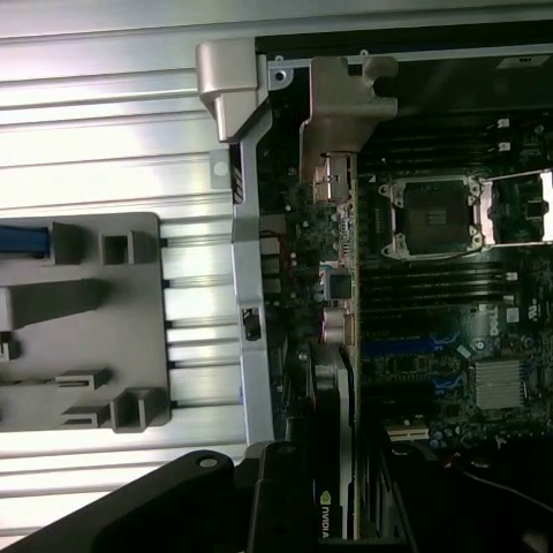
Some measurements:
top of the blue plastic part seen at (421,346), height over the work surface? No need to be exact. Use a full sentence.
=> Measured up from the work surface, the highest point of the blue plastic part seen at (421,346) is at 2 cm.
